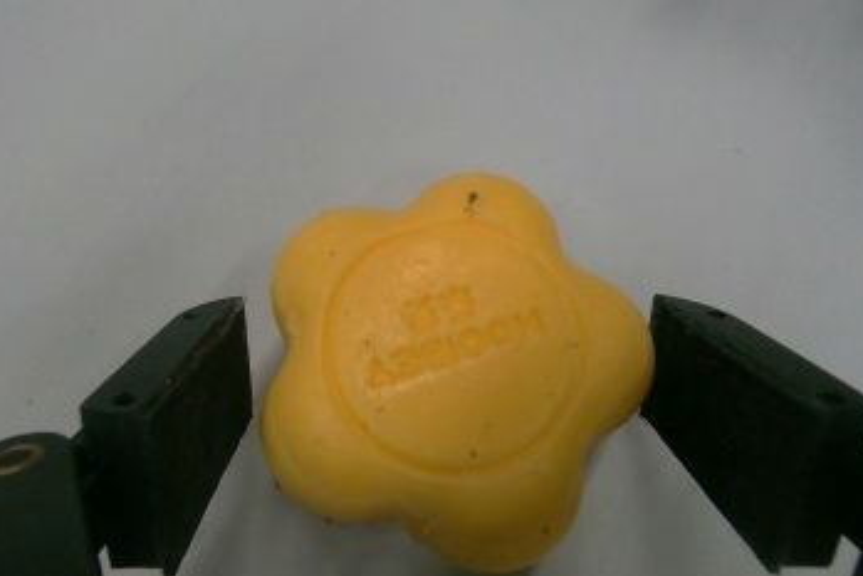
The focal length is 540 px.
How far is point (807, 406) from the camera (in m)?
0.063
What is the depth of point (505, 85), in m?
0.136
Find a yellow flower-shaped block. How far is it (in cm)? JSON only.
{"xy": [468, 364], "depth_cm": 7.9}
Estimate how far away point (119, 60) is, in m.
0.141
